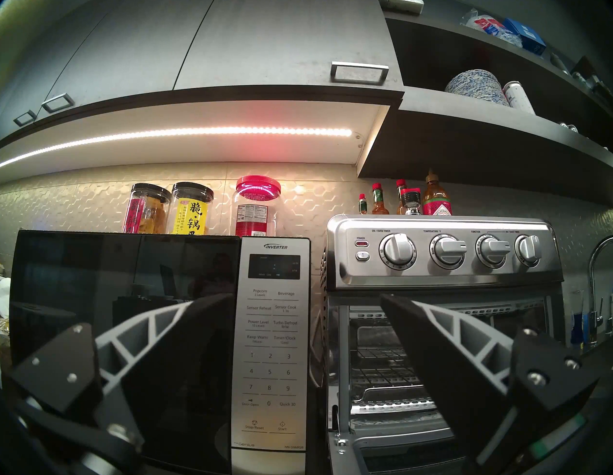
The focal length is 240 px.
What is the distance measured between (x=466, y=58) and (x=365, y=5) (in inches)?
16.24

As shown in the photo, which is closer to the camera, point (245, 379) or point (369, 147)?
point (245, 379)

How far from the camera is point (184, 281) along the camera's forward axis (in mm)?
275

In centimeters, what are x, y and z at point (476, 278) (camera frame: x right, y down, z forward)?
(23.3, 5.6, 29.9)

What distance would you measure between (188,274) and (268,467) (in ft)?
0.80

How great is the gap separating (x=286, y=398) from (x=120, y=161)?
2.992 feet

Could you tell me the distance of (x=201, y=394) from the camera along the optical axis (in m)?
0.24

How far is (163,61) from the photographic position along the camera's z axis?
44.0 centimetres

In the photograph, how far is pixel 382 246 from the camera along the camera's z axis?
1.025ft

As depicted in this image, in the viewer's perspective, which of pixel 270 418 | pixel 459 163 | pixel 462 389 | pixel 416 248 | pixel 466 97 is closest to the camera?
pixel 462 389

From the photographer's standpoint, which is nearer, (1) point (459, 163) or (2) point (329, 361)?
(2) point (329, 361)

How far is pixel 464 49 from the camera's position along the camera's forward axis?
0.62m

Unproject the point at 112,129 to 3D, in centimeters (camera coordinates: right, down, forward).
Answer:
(-52.4, -29.2, 54.1)

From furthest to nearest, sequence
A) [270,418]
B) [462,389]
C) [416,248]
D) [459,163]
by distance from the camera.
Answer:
[459,163] → [416,248] → [270,418] → [462,389]

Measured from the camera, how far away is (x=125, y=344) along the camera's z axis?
66 mm

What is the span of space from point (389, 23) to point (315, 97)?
443 millimetres

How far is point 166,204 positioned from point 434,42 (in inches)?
36.55

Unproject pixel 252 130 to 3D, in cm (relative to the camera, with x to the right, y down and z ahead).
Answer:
(-14.1, -28.2, 60.0)

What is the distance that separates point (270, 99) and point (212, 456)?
0.58 meters

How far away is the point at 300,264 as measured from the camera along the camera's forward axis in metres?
0.28

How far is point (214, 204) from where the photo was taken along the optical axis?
72.3 centimetres

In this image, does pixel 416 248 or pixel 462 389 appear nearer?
pixel 462 389

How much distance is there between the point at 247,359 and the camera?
254 mm
